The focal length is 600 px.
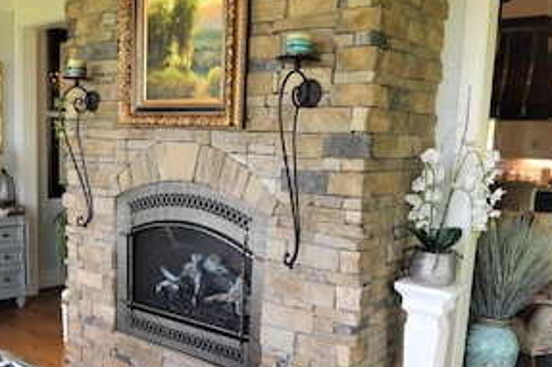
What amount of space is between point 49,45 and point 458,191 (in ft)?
14.0

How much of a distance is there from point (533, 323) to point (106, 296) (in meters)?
2.58

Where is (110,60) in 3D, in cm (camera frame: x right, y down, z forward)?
(-95, -70, 334)

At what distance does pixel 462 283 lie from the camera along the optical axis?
2.97 m

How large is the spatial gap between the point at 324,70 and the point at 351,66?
120mm

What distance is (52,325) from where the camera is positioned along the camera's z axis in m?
4.49

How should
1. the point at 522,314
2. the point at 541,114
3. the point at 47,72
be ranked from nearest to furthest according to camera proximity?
the point at 522,314, the point at 47,72, the point at 541,114

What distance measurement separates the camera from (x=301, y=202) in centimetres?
268

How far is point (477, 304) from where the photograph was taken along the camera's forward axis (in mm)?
3391

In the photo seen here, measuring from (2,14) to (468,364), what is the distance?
15.1ft

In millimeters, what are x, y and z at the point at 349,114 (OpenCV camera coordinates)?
(280, -274, 2533)

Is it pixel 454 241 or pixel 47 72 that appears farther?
pixel 47 72

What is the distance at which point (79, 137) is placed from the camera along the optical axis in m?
3.52

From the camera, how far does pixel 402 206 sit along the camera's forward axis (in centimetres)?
288

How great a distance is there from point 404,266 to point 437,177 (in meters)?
0.45

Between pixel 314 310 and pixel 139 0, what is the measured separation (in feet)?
5.97

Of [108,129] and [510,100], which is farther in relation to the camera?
[510,100]

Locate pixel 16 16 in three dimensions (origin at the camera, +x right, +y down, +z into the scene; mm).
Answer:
(-2329, -1500, 5168)

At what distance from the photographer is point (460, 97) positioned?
9.79 ft

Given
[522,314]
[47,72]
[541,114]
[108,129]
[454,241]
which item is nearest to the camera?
[454,241]

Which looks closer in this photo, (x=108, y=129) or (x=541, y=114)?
(x=108, y=129)

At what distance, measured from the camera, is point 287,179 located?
2.70m

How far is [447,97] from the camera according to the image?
3019 mm
